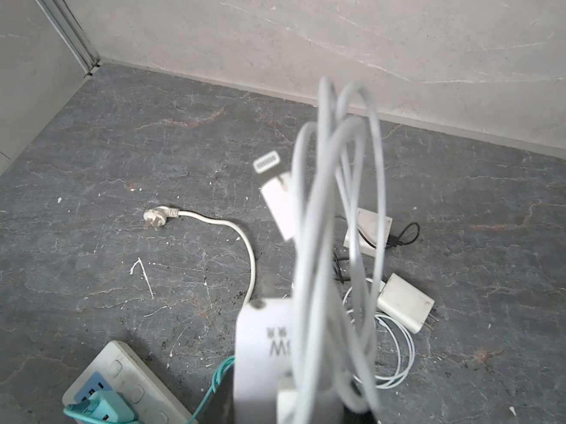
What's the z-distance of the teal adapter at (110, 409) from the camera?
0.294 meters
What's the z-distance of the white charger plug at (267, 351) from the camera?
0.076 meters
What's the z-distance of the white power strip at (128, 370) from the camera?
0.350 meters
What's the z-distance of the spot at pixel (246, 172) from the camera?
0.508 meters
